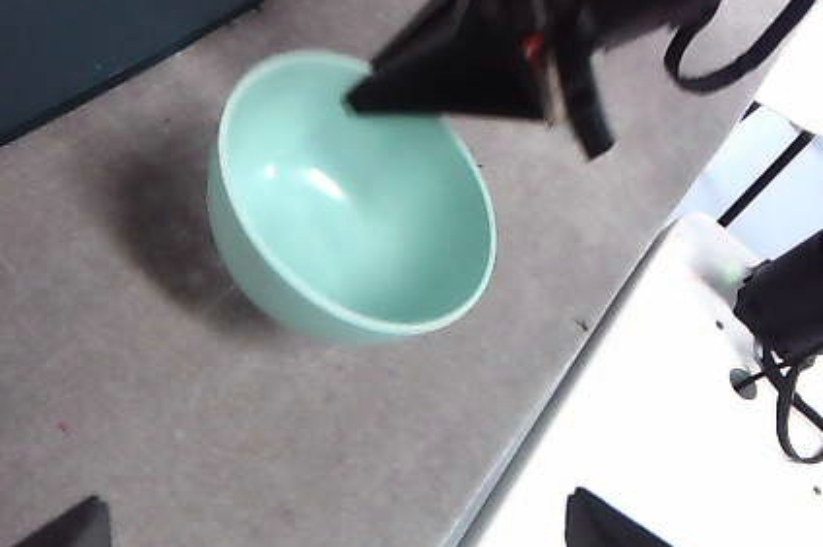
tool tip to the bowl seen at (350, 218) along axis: 11.5 inches
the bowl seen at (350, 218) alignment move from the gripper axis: right: 0.1 inches; down: 1.3 inches
